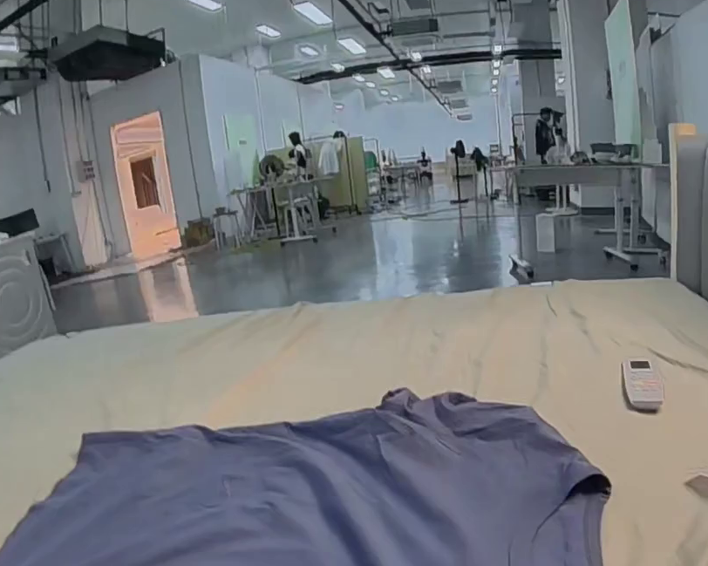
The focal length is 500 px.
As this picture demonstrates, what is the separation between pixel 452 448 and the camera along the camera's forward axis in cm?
51.2

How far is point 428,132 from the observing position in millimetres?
7094

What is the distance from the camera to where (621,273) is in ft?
9.721

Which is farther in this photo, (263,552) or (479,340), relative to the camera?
(479,340)

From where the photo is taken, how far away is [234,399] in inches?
29.42

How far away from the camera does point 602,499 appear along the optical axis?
1.288 ft

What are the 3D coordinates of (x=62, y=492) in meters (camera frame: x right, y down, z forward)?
(-0.394, 0.250, 0.543)

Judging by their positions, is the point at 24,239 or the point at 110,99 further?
the point at 110,99

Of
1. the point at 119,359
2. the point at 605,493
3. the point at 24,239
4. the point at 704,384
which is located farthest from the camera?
the point at 24,239

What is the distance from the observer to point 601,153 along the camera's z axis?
128.29 inches

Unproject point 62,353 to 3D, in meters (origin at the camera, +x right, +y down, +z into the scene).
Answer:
(-0.818, 0.157, 1.235)

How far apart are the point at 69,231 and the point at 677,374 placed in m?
8.153

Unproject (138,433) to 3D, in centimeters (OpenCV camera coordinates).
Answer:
(-31.8, 20.3, 65.5)

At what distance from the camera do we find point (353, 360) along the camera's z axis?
0.832 meters

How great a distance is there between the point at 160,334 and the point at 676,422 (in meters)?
1.145

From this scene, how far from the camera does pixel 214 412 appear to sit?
2.347 ft

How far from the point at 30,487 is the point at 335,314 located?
732 millimetres

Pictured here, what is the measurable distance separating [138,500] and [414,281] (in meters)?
3.144

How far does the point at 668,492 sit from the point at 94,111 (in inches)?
347.61

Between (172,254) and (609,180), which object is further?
(172,254)

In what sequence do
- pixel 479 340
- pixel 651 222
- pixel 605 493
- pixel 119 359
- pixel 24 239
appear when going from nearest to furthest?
pixel 605 493 → pixel 479 340 → pixel 119 359 → pixel 24 239 → pixel 651 222

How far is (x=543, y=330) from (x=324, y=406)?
0.423m

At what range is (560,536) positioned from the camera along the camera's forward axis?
35.8 cm
